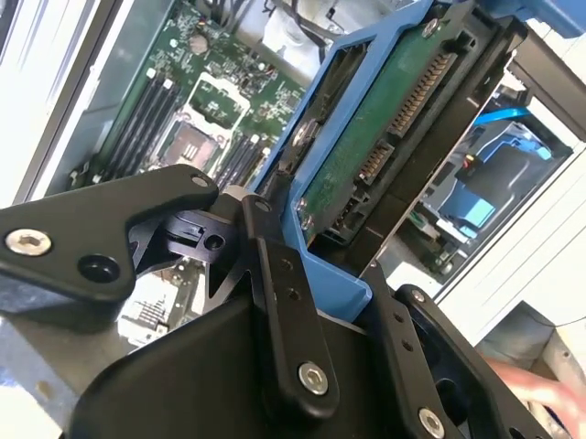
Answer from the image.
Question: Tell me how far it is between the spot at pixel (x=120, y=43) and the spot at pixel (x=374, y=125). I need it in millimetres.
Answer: Close to 287 mm.

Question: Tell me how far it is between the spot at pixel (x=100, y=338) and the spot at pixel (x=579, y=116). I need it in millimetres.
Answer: Close to 422 mm.

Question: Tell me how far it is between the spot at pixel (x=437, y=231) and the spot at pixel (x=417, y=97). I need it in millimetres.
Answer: Close to 373 mm.

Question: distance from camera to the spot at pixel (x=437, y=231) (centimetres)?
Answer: 45.1 cm.

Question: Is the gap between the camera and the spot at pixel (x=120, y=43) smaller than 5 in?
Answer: No.

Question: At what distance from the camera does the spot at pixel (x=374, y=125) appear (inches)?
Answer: I'd estimate 4.7 in.

